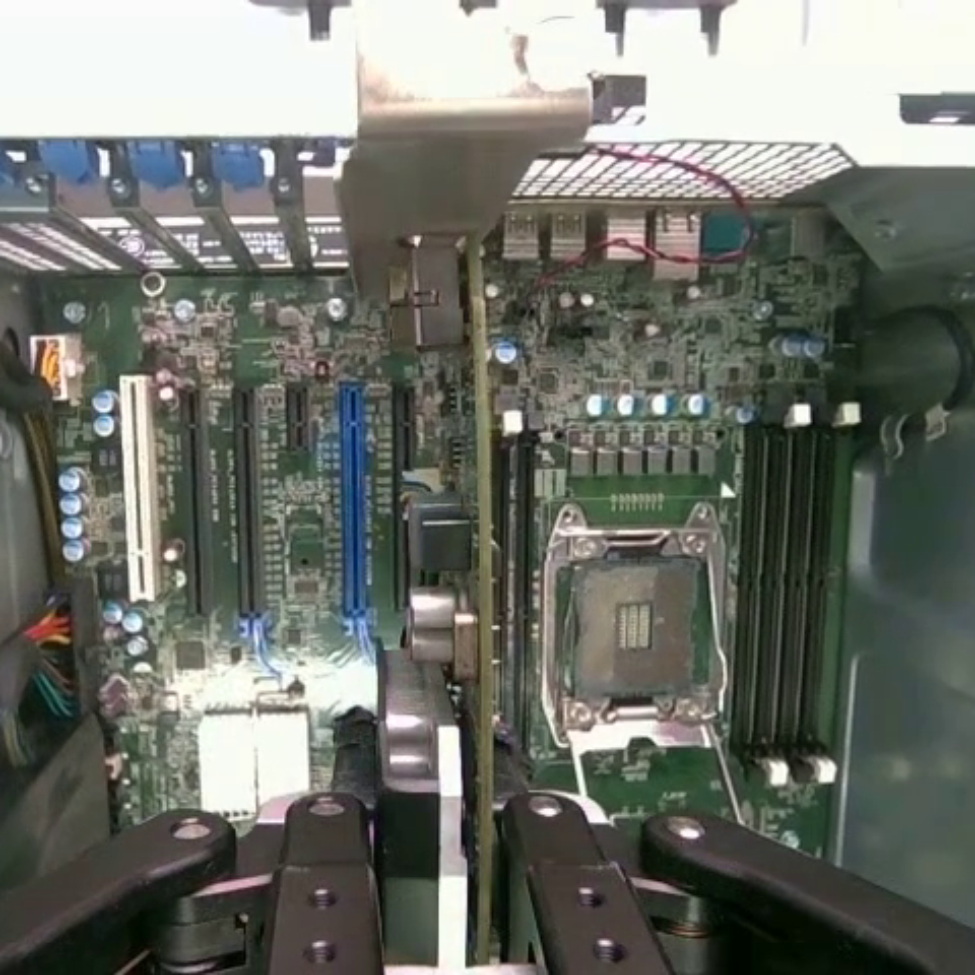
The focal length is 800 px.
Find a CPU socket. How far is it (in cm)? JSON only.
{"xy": [632, 598], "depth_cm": 32.8}
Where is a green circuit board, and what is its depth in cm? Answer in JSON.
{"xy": [244, 360], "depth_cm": 31.0}
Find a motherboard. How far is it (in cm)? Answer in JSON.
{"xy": [256, 445], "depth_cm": 31.3}
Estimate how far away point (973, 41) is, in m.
0.32
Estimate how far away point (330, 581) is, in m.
0.32
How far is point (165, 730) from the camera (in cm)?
32.4
